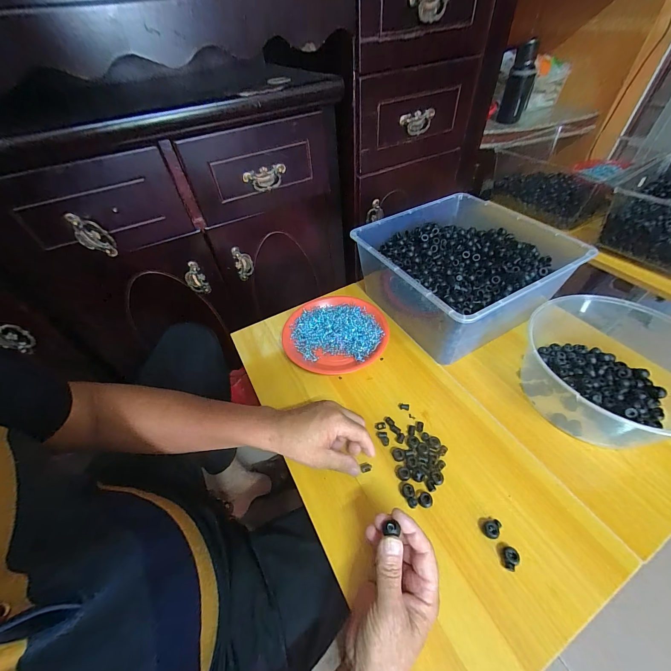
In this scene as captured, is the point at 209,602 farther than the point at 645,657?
No

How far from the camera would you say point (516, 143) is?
1256 millimetres

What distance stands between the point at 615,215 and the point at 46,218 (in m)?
1.17

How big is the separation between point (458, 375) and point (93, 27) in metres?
0.70

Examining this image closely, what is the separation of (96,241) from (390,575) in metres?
0.68

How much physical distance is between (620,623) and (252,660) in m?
0.88

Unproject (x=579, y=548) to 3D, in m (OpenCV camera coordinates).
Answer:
(0.276, 0.242, 0.336)

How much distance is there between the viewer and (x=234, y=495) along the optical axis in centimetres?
71.3

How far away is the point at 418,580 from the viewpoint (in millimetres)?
280

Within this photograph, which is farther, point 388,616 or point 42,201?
point 42,201

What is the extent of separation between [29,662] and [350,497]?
297mm

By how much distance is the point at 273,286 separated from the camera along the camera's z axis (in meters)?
0.78

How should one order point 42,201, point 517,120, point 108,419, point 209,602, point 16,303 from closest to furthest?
point 209,602 → point 108,419 → point 42,201 → point 16,303 → point 517,120

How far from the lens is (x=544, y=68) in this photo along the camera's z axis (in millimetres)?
1402

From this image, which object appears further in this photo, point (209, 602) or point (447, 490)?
point (447, 490)

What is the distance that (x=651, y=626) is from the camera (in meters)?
0.67

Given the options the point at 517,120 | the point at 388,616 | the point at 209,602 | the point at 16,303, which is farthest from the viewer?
the point at 517,120

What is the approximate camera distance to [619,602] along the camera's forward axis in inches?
27.47

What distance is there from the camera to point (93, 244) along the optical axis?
0.54m

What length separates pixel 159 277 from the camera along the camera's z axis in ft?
2.22

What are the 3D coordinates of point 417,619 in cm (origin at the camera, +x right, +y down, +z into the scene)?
(7.3, 25.1, 26.2)

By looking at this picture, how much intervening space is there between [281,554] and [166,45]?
71.5 centimetres

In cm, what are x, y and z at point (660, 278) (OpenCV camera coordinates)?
(72.3, -12.8, 66.0)
